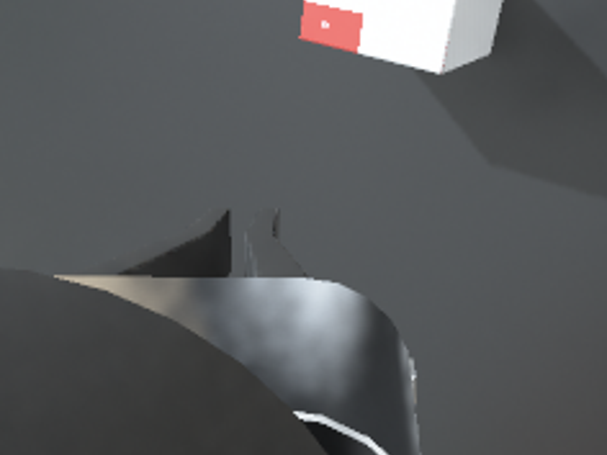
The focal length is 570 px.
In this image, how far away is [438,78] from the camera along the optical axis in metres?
0.32

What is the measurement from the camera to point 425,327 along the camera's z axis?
0.39 m

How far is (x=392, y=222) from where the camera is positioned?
1.214ft

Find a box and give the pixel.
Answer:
(399, 6)

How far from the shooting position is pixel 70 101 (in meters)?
0.48

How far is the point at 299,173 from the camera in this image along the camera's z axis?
393mm

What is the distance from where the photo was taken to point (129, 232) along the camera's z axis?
501 mm
